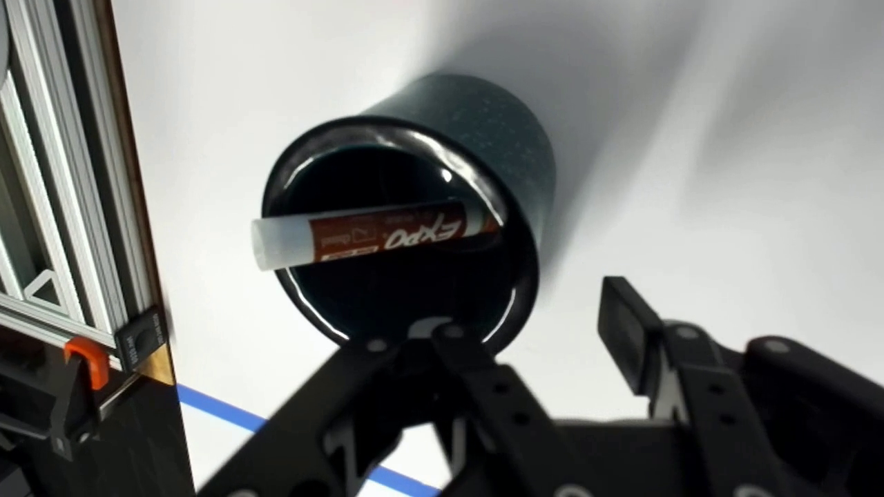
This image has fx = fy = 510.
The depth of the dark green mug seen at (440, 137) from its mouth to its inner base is 8.8cm.
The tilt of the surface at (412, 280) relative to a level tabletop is 84°.
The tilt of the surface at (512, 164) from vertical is 5°.
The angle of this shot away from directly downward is 34°.
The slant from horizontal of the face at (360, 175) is 87°.
